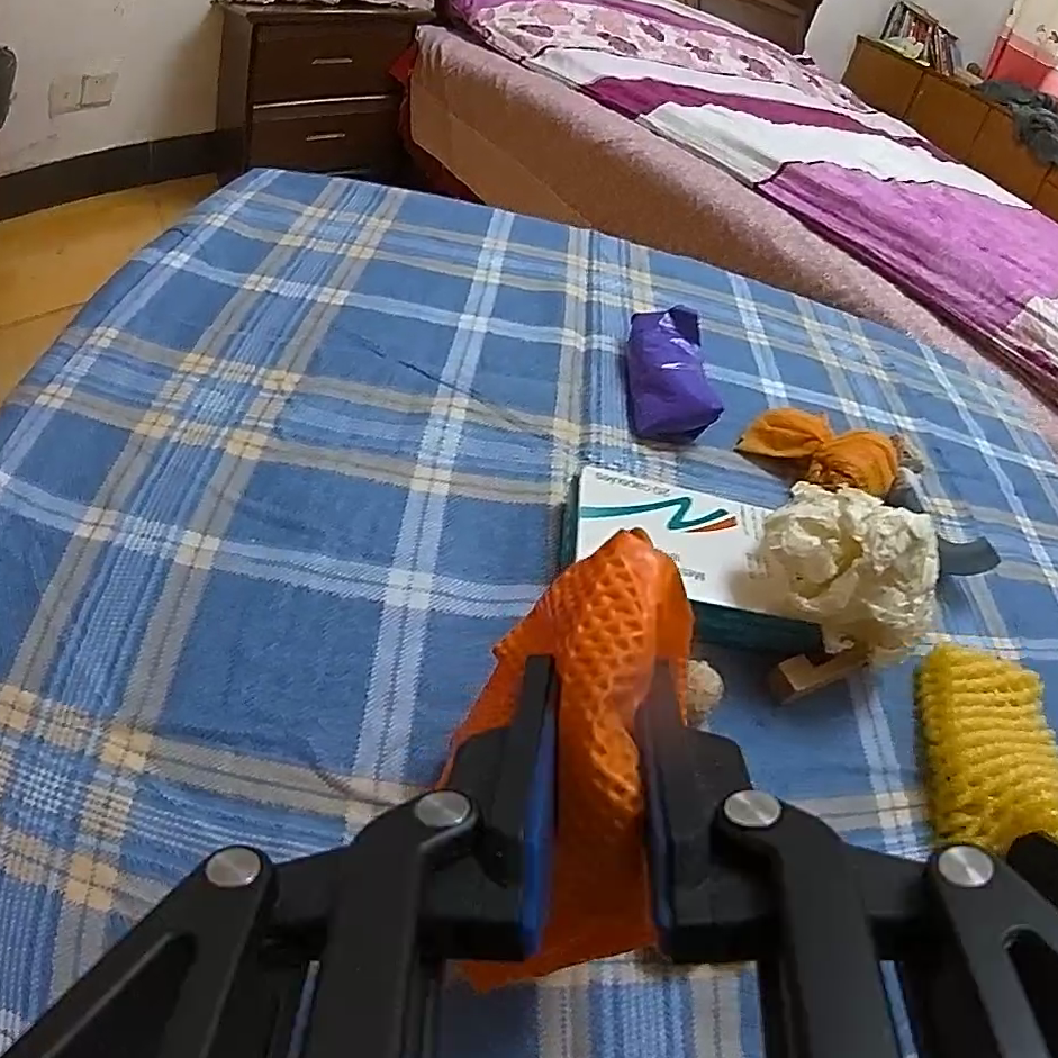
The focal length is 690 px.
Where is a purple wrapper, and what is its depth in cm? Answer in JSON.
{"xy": [674, 403], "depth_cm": 27.6}
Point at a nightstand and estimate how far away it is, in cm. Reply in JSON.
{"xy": [306, 93], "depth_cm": 126.3}
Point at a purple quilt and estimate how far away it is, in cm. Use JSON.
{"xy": [868, 189], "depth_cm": 94.4}
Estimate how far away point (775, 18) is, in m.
2.26
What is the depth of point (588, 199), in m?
1.09
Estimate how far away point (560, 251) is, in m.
0.38
